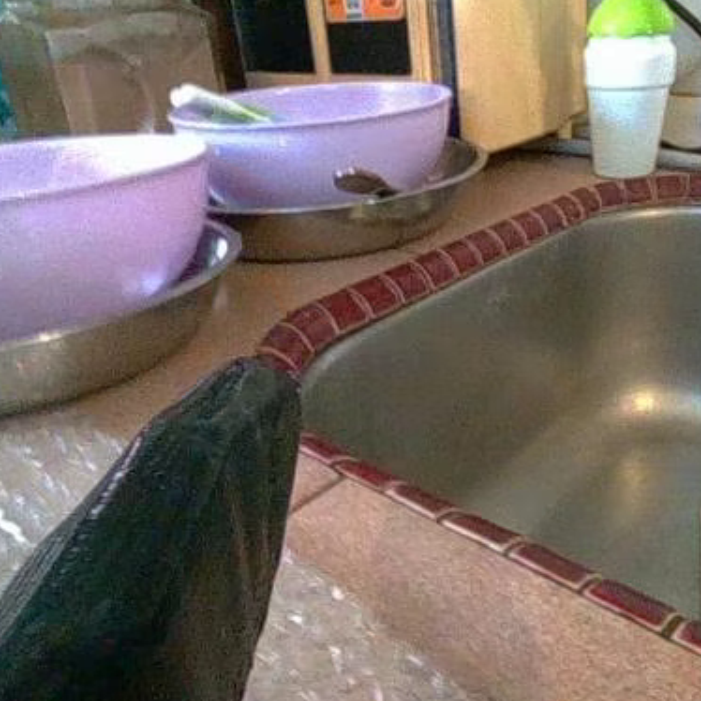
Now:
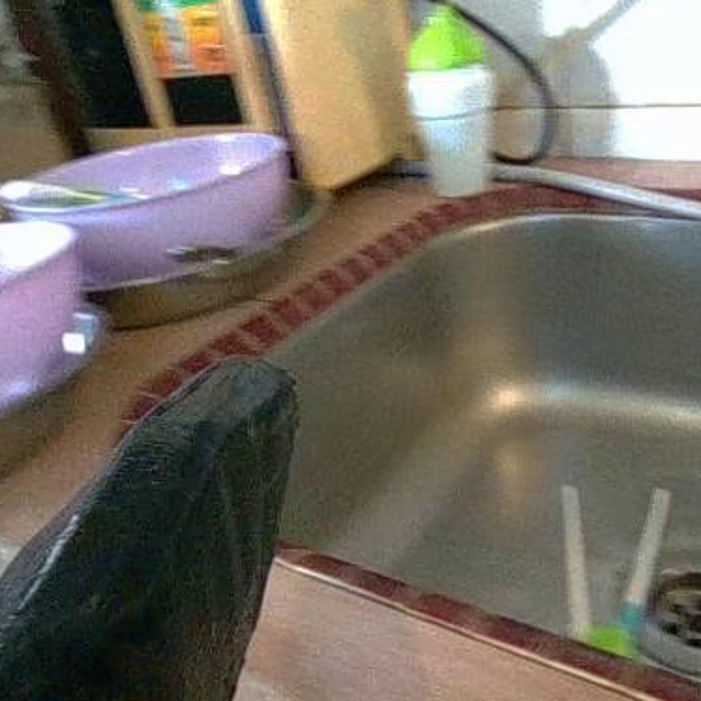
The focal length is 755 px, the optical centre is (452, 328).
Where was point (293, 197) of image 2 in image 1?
[451, 154]
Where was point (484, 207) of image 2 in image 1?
[649, 192]
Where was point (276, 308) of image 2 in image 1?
[423, 262]
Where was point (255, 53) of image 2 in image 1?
[428, 1]
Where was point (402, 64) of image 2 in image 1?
[579, 33]
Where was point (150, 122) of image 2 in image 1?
[313, 68]
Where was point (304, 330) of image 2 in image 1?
[448, 289]
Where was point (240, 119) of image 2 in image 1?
[403, 70]
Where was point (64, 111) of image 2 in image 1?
[227, 50]
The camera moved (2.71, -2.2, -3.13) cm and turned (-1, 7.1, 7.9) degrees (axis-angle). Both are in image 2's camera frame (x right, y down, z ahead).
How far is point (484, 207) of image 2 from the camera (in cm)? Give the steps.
In image 1: (649, 192)
Lens distortion: small
With the camera's turn undone = (649, 192) rotated by (1, -7.1, -7.9) degrees = (532, 163)
Disparity in x = 532 - 484 = 48 px
Pixels from centre = 532 - 452 = 80 px
Depth = (focal length * move right - pixels from centre * move ahead) / disparity = (755 * 2.71 - 80 * (-3.13)) / 48 = (2046.05 - (-250.4)) / 48 = 2296.45 / 48 = 47.8 cm
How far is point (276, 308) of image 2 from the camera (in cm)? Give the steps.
In image 1: (423, 262)
Lens distortion: small
With the camera's turn undone = (423, 262) rotated by (1, -7.1, -7.9) degrees = (319, 259)
Disparity in y = 259 - 308 = -49 px
Pixels from centre = 259 - 328 = -69 px
Depth = (focal length * move down - pixels from centre * move ahead) / disparity = (755 * (-2.2) - (-69) * (-3.13)) / (-49) = (-1661 - 215.97) / (-49) = -1876.97 / (-49) = 38.3 cm
